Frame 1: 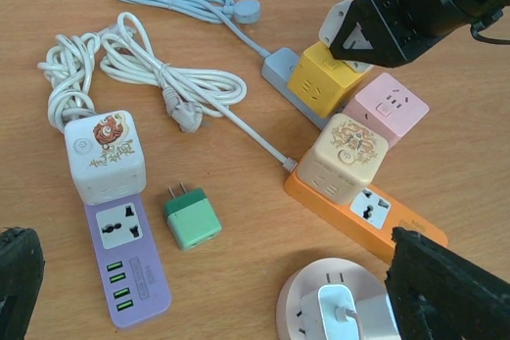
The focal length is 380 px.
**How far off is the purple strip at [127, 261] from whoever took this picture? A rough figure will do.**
32 cm from the camera.

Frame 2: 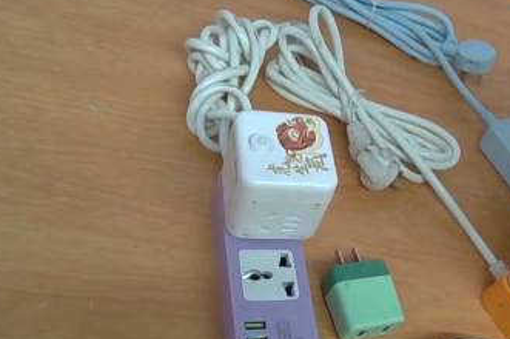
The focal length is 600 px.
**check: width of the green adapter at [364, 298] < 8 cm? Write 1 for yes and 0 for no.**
1

